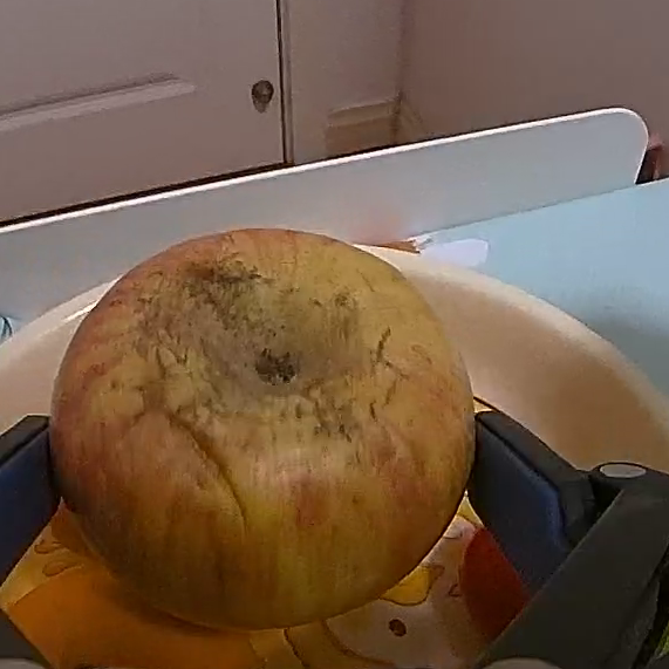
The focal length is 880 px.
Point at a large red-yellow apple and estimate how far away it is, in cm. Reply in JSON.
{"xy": [260, 422], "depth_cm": 12.0}
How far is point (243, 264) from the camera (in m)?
0.139
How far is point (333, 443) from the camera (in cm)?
11.9
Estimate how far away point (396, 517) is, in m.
0.119
